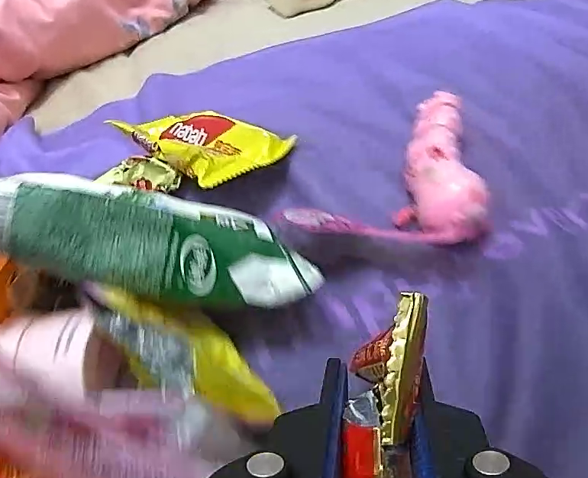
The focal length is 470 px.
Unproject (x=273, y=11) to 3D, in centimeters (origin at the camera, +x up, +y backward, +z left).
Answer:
(33.1, -63.7, 4.0)

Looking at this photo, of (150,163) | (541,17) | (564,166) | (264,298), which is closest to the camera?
(264,298)

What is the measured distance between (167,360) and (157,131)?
0.215 m

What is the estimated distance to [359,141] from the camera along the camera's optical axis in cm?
31.0

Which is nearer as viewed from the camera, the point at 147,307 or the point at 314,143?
the point at 147,307

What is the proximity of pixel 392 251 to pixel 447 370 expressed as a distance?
0.075 m

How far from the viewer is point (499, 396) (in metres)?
0.154

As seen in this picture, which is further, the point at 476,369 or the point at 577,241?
the point at 577,241

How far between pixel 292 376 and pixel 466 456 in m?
0.118

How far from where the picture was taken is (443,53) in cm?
40.6

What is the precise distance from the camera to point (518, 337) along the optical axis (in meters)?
0.171

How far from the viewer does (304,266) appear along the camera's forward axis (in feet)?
0.662

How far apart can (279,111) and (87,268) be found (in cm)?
22.9

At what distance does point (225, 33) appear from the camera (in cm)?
59.9

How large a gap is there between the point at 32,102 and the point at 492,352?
66.0cm

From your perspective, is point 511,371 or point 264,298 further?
point 264,298

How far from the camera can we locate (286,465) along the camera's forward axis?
0.077 m

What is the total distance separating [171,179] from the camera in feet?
0.929

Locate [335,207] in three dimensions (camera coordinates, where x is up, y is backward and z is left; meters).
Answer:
(0.018, -0.265, -0.023)

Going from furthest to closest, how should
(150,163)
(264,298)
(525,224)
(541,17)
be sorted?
(541,17) → (150,163) → (525,224) → (264,298)

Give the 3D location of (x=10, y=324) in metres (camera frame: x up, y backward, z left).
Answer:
(-0.038, -0.192, 0.136)

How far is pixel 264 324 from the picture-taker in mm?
212

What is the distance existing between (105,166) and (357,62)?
9.61 inches
